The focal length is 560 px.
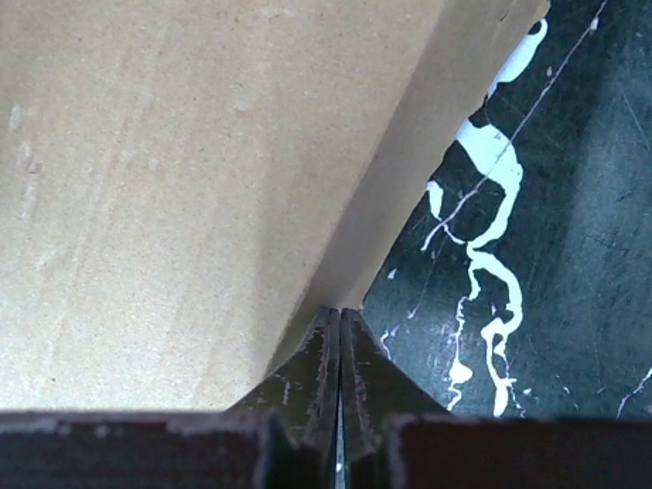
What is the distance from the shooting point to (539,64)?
0.482ft

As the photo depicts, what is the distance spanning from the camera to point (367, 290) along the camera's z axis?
0.17 meters

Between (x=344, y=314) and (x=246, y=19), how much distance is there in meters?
0.07

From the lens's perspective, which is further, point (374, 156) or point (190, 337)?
point (190, 337)

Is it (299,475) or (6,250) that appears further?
(6,250)

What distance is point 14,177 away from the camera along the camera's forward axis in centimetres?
13.6

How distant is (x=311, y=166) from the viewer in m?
0.12

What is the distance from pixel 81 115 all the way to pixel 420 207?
0.09 meters

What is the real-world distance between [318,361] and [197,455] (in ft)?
0.23

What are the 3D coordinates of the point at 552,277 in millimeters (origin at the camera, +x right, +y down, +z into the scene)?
(67, 10, 161)

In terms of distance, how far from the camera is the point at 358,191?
118 millimetres

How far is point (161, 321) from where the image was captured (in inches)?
5.36

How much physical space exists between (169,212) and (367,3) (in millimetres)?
62

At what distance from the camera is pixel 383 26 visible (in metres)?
0.10

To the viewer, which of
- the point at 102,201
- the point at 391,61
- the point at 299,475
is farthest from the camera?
the point at 102,201

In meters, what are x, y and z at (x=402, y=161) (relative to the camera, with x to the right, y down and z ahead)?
(0.018, -0.019, 0.131)

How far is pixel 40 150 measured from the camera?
13.2cm

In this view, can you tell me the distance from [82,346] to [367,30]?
0.343ft

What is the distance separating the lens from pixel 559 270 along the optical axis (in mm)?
160

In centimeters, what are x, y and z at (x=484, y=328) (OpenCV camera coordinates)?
(5.0, 2.6, 17.1)

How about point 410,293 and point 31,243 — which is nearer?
point 31,243

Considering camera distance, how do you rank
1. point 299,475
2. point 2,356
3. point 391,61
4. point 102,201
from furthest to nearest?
point 2,356 → point 102,201 → point 391,61 → point 299,475
